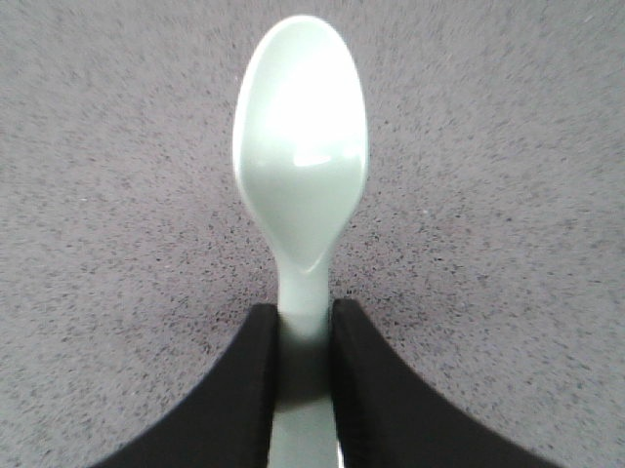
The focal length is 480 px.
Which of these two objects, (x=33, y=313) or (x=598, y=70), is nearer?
(x=33, y=313)

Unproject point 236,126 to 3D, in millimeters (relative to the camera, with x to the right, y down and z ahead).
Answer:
(-17, -22, 123)

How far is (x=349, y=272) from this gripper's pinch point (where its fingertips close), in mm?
228

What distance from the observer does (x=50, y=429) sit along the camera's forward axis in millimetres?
317

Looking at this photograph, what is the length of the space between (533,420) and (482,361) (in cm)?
4.7

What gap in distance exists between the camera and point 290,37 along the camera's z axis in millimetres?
122

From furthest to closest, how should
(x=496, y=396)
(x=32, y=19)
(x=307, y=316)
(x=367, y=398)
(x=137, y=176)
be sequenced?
1. (x=32, y=19)
2. (x=137, y=176)
3. (x=496, y=396)
4. (x=307, y=316)
5. (x=367, y=398)

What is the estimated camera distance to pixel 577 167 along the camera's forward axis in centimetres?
36.8

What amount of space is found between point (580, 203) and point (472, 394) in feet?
0.532

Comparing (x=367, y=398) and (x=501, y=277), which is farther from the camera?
(x=501, y=277)

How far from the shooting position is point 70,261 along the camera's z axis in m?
0.348

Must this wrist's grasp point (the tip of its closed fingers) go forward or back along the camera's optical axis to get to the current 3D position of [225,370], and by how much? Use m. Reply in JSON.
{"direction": "back", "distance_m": 0.036}

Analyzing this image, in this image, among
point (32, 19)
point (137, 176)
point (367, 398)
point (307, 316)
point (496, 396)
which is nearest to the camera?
point (367, 398)

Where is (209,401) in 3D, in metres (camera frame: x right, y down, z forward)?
(-0.014, 0.029, 0.075)

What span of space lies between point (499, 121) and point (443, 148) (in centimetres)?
5.0

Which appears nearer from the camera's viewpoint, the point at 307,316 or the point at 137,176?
the point at 307,316

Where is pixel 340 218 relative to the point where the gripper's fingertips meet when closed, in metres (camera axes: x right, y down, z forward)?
(0.009, -0.029, 0.004)

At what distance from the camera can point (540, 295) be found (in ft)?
1.117

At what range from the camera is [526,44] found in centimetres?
39.8

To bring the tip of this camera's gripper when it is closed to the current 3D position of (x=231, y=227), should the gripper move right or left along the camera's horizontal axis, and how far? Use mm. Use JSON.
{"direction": "left", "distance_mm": 53}

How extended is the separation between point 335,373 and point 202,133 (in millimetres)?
301

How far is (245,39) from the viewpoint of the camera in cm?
40.1

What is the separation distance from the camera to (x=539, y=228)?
0.354m

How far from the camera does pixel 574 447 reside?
313mm

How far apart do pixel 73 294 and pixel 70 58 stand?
19.4 centimetres

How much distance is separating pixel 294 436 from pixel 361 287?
230 millimetres

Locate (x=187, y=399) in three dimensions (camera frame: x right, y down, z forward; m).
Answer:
(-0.018, 0.029, 0.076)
